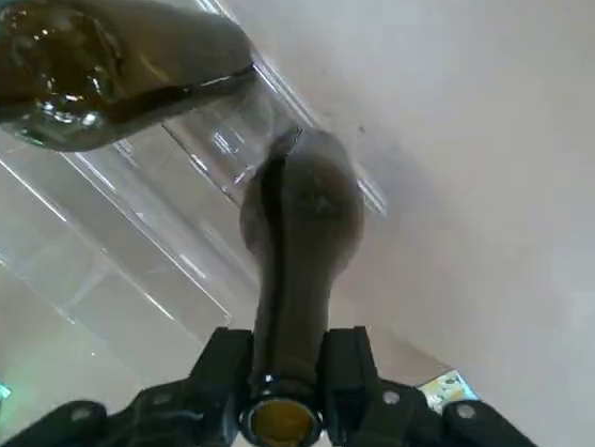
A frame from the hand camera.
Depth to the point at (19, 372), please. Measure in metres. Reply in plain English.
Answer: The distance between the lens and the point at (19, 372) is 0.587m.
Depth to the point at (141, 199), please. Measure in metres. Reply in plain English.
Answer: The distance between the lens and the point at (141, 199) is 0.465m.
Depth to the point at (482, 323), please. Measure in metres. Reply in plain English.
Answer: The distance between the lens and the point at (482, 323) is 0.477m.
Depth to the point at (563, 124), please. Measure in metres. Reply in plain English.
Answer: The distance between the lens and the point at (563, 124) is 0.384m.
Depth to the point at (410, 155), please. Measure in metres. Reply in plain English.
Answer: The distance between the lens and the point at (410, 155) is 0.413m.
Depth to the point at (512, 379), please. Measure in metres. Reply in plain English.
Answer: The distance between the lens and the point at (512, 379) is 0.503m.
